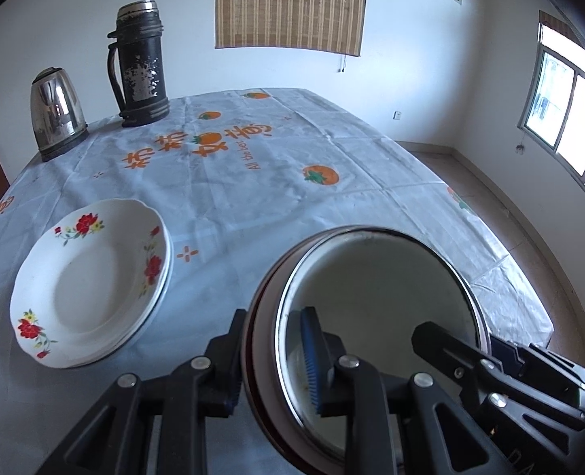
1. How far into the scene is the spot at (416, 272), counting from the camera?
11.7 centimetres
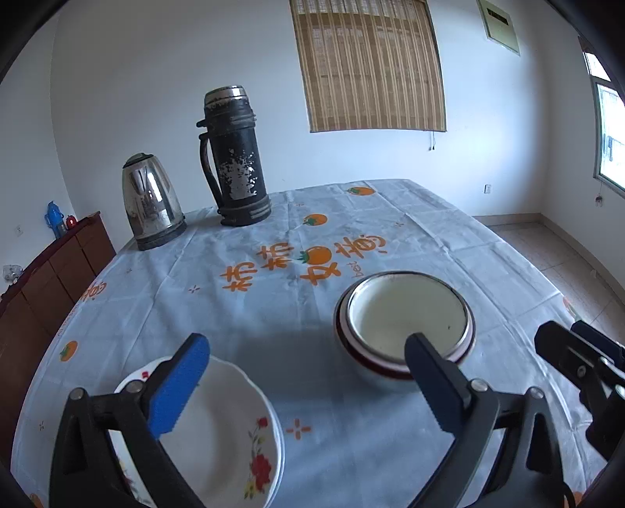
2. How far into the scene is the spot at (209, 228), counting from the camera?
57.3 centimetres
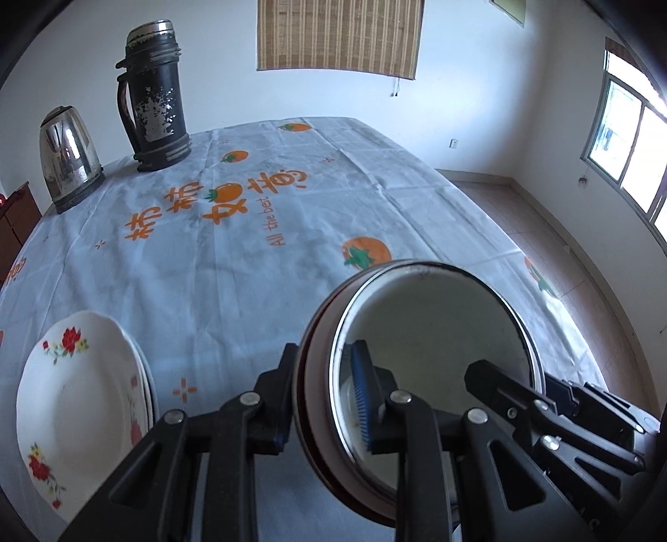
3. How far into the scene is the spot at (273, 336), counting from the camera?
19.7 centimetres
